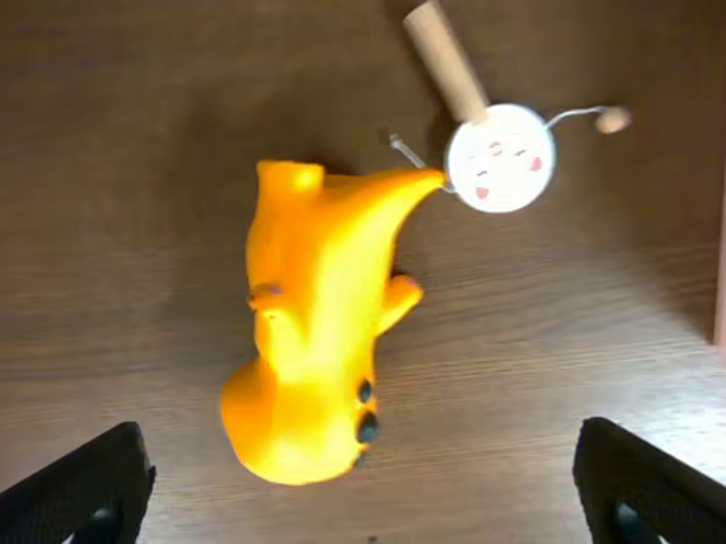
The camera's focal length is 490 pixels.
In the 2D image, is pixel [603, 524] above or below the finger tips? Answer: below
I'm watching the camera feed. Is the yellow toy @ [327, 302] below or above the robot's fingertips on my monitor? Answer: above
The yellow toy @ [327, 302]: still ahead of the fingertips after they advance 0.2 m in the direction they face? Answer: nope
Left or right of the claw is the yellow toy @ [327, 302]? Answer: left
